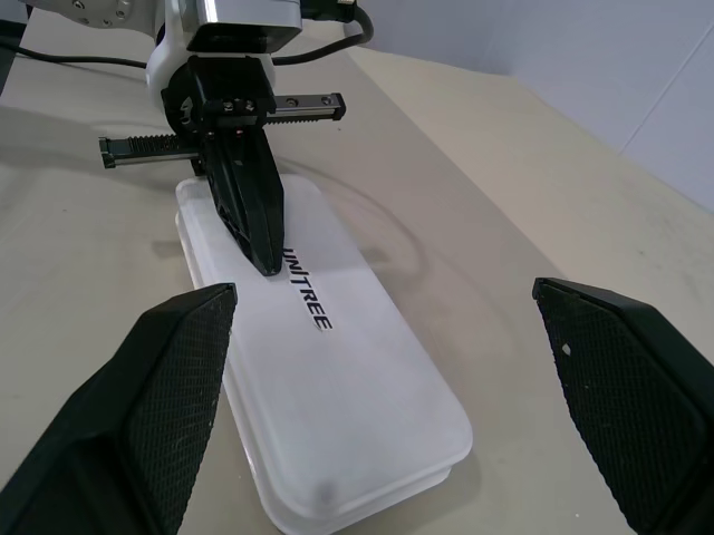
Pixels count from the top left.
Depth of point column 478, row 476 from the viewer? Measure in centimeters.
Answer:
about 19.0 cm
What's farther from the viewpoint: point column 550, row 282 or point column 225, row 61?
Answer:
point column 225, row 61
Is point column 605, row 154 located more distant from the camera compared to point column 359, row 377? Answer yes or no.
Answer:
yes
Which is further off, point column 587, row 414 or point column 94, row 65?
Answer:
point column 94, row 65
